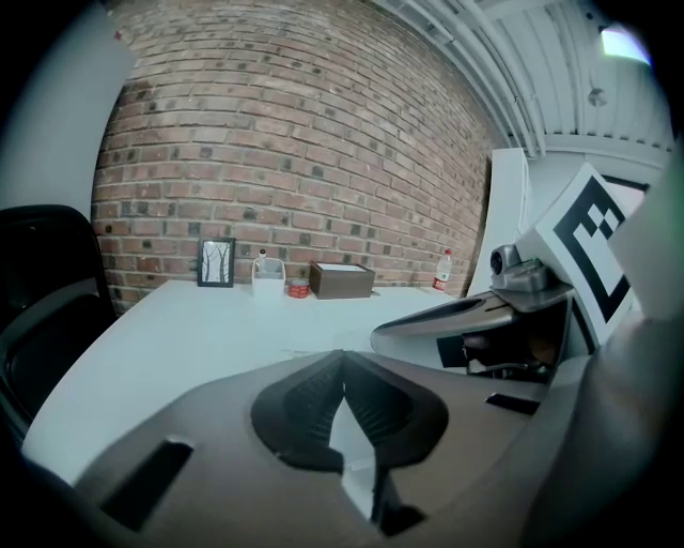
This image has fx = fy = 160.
Query: Estimate the real-world distance between the spot at (314, 346) and the spot at (435, 187). Answer in cm. Tell me briefly.
Result: Just about 90.7cm.
Query: Out of the spot at (277, 349) and the spot at (364, 362), which is closer in? Answer in a sentence.
Result: The spot at (364, 362) is nearer.
Query: What's the range from the camera to the spot at (220, 286) in cm? Answer in a sentence.
Result: I'd estimate 42.1cm.
Query: Estimate the distance from the camera to the spot at (339, 166). Answer in cm. Tell me briefly.
Result: Estimated at 50.7cm.
